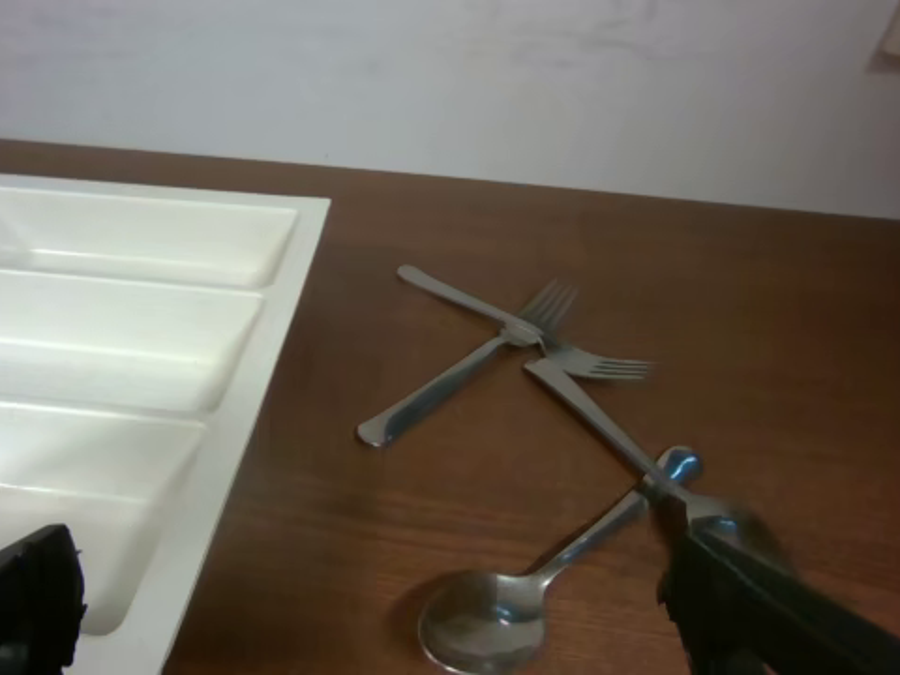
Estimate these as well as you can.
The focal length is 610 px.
(1) To aim at the spoon seen at [482, 615], where should the TCP go, across and up or down?
Solution: 0.044 metres right, then 0.134 metres down
(2) How far ahead along the tool axis is the metal utensil seen at [584, 364] from the TCP?
Solution: 0.265 metres
(3) Euclidean distance, fingertips → the shiny handle seen at [379, 432]?
Solution: 0.231 metres
(4) Sideways move to line up with the metal utensil seen at [584, 364], please.
Solution: 0.130 metres right
(5) In this picture, how far from the camera is the spoon seen at [482, 615]?
Solution: 0.245 metres
